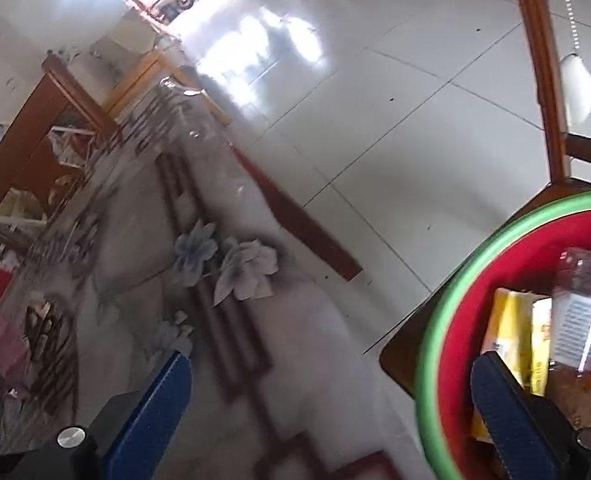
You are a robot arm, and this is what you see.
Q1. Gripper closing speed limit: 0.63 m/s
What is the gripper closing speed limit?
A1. The gripper closing speed limit is 0.63 m/s.

Q2. From the camera, how far is point 450,237?
A2. Around 106 centimetres

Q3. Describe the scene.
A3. A table with a flower-patterned cover fills the left side, with some cluttered items at its far end. At the lower right is a round red container with a green rim, holding a yellow package and other items. Pale, shiny floor tiles and wooden furniture legs are visible behind, and two dark blue gripper fingers show at the bottom.

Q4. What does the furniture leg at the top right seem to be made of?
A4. Brown wood

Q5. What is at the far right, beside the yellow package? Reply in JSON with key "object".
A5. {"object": "bottle"}

